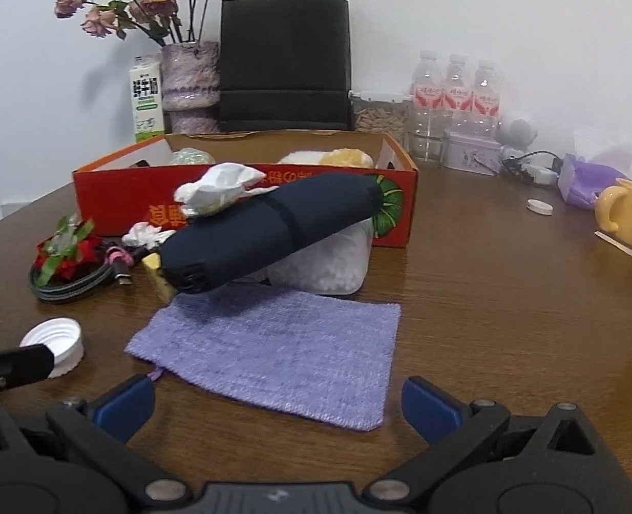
which farther point (335, 317) vs point (498, 299):
point (498, 299)
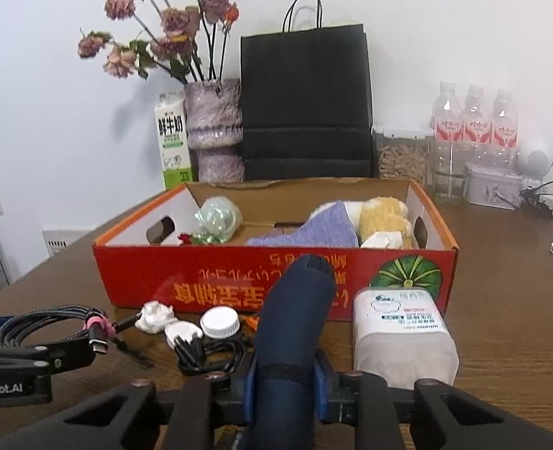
which farther point (42, 63) vs point (52, 178):
point (52, 178)
